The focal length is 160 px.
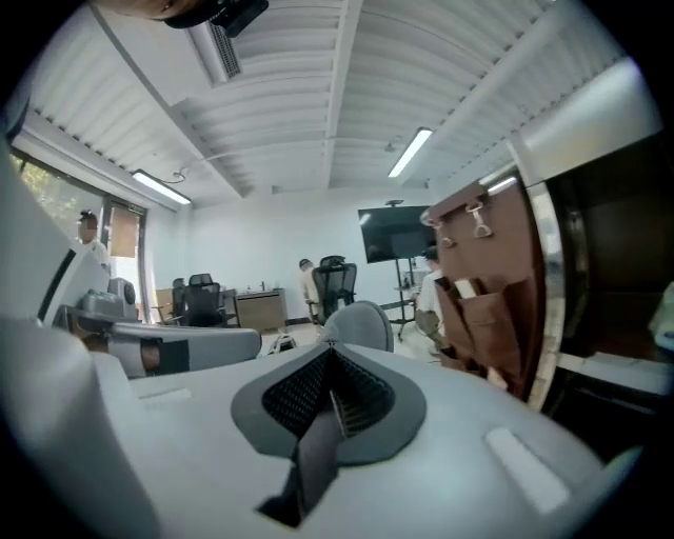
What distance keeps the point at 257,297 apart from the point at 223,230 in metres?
1.585

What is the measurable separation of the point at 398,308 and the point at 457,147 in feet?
10.818

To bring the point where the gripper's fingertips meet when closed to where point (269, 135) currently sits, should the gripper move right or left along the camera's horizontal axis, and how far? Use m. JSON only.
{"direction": "left", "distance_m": 0.863}

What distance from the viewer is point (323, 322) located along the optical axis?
5.345 feet

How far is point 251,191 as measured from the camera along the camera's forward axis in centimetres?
287.9

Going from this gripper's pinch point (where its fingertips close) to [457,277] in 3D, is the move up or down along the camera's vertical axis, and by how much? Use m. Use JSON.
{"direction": "up", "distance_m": 0.029}

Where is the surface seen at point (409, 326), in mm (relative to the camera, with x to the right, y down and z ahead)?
(1051, 842, 2015)

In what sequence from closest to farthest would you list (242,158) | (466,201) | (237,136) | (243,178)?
(466,201) → (237,136) → (242,158) → (243,178)

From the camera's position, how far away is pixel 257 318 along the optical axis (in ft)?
8.087

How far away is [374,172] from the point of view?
2920 millimetres

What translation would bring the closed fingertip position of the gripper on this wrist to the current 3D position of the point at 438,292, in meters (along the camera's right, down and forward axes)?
(0.252, 0.007, 0.223)

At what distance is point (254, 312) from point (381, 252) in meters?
2.217

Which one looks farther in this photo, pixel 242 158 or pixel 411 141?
pixel 242 158

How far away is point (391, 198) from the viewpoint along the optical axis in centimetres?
323.2

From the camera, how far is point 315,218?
301.7 centimetres

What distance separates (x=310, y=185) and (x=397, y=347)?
10.377ft

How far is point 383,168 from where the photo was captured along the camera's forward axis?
2.837 metres

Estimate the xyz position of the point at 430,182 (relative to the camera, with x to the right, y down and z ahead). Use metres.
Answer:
(2.356, -2.046, 3.272)

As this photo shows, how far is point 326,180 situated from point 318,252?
1413 millimetres

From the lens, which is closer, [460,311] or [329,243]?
[460,311]

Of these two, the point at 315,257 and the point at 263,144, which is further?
the point at 315,257

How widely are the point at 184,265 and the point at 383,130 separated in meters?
4.260

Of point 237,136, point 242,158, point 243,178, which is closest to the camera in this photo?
point 237,136

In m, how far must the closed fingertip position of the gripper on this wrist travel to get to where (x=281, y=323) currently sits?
2.705

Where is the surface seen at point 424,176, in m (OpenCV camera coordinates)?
(2.132, -2.106, 3.127)

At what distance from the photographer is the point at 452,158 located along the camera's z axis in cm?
240.3

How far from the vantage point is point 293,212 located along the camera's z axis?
2980mm
